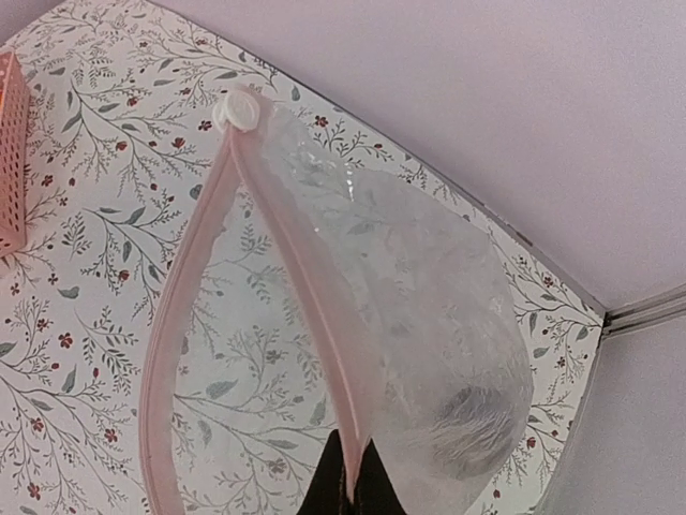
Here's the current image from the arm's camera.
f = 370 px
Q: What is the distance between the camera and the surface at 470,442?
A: 30.3 cm
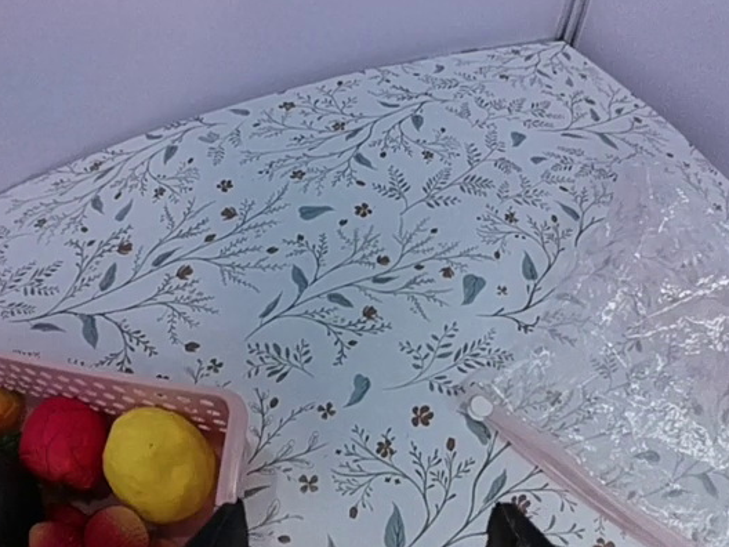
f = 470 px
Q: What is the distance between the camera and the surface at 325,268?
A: 39.7 cm
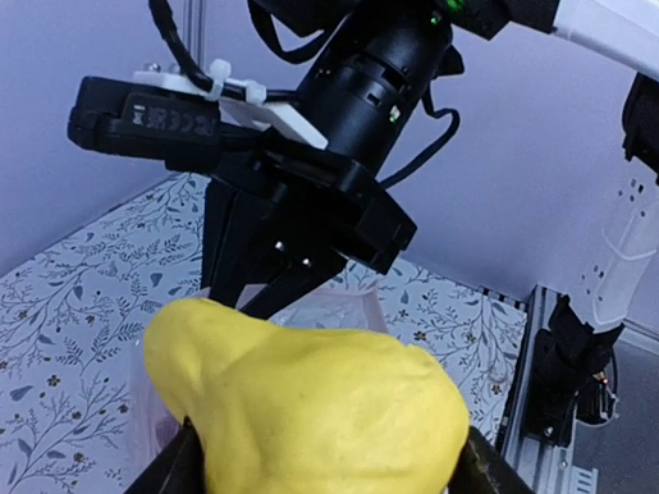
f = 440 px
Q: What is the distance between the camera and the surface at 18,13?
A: 42.2 cm
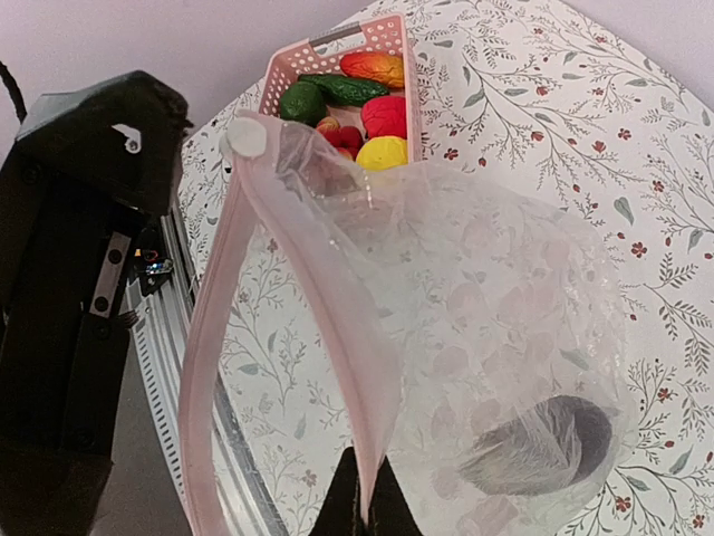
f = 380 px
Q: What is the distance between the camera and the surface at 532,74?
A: 41.6 cm
